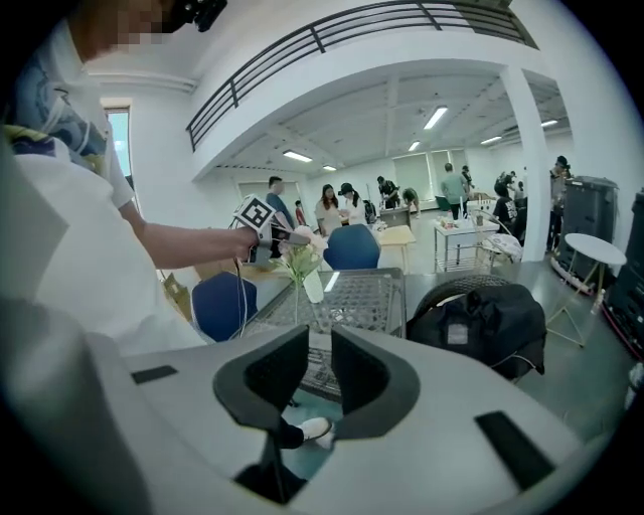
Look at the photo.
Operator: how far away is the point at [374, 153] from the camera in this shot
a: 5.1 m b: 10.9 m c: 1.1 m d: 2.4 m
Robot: a
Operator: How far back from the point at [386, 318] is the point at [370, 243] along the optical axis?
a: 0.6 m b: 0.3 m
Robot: a
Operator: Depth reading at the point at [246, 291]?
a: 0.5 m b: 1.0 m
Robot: b
